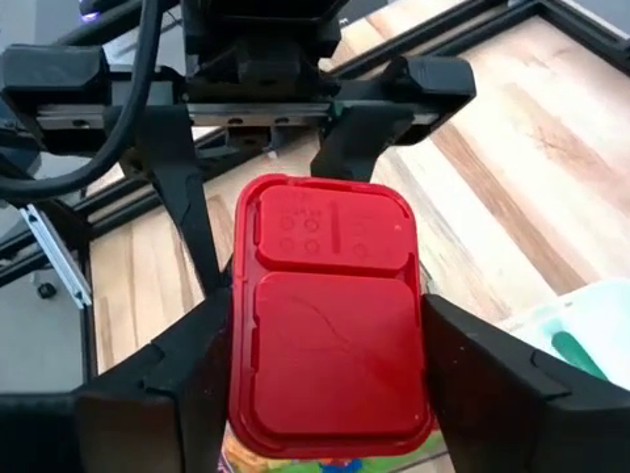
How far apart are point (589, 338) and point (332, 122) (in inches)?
13.27

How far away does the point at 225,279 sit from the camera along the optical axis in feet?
0.508

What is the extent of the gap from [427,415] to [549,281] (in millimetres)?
390

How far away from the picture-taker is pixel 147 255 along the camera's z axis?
0.579 meters

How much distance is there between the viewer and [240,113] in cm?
17.4

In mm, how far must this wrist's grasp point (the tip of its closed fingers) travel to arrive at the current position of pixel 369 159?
88

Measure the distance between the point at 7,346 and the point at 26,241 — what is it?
1375 mm

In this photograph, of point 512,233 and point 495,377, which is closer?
point 495,377

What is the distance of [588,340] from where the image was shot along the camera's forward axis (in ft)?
1.257

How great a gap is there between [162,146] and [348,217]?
0.082 m

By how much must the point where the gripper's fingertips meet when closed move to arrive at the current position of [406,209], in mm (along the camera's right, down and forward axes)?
(19, -26, 1)

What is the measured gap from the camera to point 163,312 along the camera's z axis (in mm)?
524

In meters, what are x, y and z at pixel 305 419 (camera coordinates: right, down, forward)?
(-0.002, 0.037, 0.086)

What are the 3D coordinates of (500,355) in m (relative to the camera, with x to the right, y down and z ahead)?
(0.031, 0.020, 0.073)

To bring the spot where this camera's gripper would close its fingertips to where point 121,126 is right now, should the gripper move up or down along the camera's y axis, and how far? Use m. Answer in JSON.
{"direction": "up", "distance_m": 0.054}

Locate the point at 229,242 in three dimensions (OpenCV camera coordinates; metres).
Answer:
(-0.113, 0.008, 0.554)

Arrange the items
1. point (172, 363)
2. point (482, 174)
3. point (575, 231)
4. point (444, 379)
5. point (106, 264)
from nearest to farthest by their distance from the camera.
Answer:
1. point (172, 363)
2. point (444, 379)
3. point (575, 231)
4. point (482, 174)
5. point (106, 264)

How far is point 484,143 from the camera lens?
1.730 ft

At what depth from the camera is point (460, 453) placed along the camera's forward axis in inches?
3.25

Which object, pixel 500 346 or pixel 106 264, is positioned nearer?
pixel 500 346

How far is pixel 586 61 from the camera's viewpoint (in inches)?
21.56

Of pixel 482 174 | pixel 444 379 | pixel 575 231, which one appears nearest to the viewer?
pixel 444 379

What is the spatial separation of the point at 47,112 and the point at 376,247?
132 mm

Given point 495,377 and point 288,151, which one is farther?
point 288,151

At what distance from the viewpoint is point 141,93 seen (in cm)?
13.1

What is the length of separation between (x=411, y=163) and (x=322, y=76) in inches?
15.20

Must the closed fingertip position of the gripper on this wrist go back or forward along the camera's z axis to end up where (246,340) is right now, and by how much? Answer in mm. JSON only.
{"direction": "back", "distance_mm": 19}
